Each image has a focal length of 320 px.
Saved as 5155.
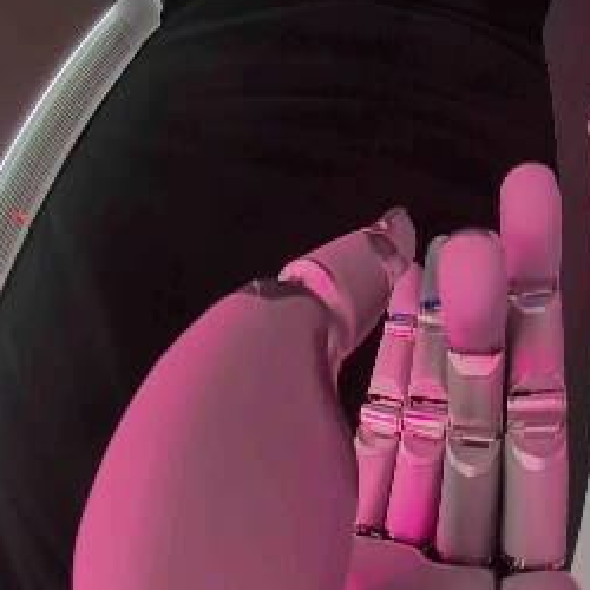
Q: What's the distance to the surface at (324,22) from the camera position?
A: around 33.1 in
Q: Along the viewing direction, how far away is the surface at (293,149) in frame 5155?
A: around 26.8 in
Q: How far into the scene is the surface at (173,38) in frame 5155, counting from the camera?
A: around 48.9 in
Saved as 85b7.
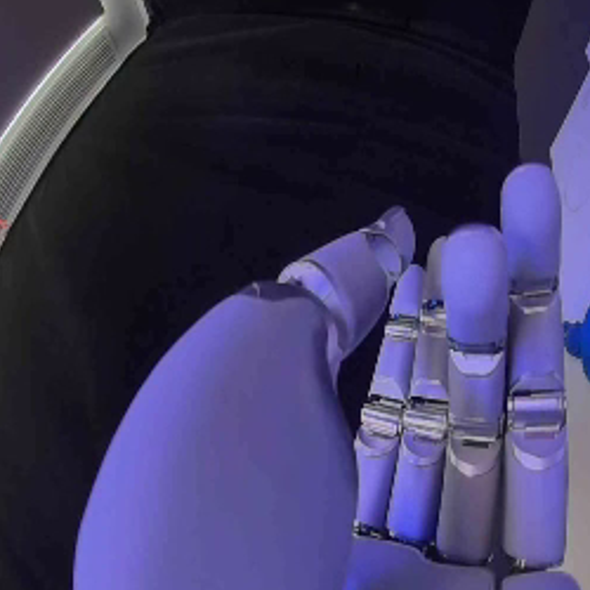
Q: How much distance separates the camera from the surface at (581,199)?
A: around 8.5 in
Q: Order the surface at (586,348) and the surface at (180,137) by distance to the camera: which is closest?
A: the surface at (586,348)
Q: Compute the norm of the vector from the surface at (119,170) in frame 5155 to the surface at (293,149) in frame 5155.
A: around 24.9 in
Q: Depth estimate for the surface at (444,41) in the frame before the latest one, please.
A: around 25.6 in
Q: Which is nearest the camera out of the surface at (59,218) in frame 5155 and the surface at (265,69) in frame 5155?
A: the surface at (265,69) in frame 5155
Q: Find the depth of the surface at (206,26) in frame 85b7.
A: around 47.6 in
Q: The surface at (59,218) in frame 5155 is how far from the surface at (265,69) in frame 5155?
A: around 33.6 in
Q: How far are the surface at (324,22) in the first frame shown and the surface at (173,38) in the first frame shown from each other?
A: around 31.2 in
